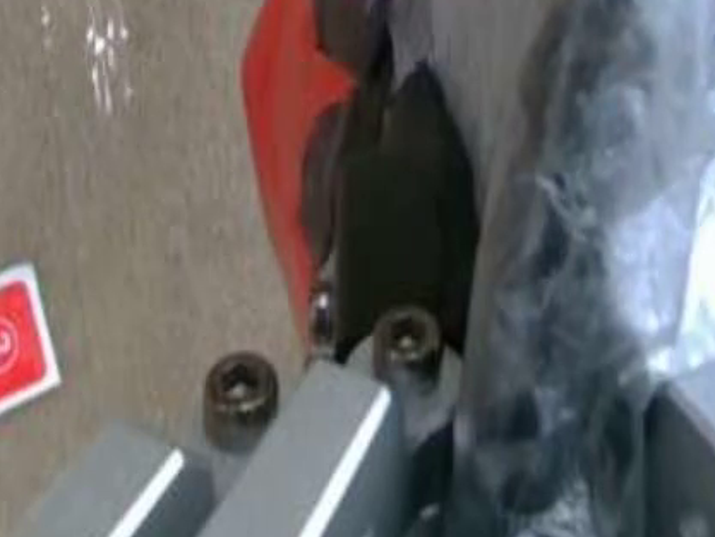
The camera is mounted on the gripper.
Quick one: depth of the spot at (x=191, y=366)? Roughly is fine. Reply in plain English. -> Somewhere near 463 mm.
Quick one: depth of the spot at (x=172, y=338)? Roughly is fine. Reply in plain English. -> Somewhere near 459 mm.
Quick one: depth of the spot at (x=175, y=385)? Roughly is fine. Reply in plain English. -> Somewhere near 460 mm.
Quick one: depth of the spot at (x=42, y=127)? Roughly is fine. Reply in plain English. -> Somewhere near 435 mm.
